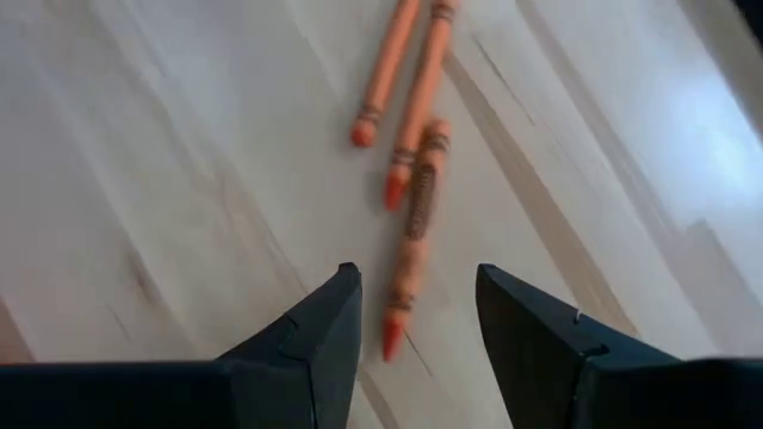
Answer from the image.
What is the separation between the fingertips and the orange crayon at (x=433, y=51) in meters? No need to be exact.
about 0.09 m

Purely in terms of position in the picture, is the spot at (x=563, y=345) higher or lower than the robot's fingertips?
lower

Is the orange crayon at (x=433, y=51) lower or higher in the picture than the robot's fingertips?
higher

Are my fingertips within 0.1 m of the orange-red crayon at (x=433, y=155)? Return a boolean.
true

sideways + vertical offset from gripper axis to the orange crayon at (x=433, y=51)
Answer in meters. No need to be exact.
right by 0.01 m, up by 0.06 m

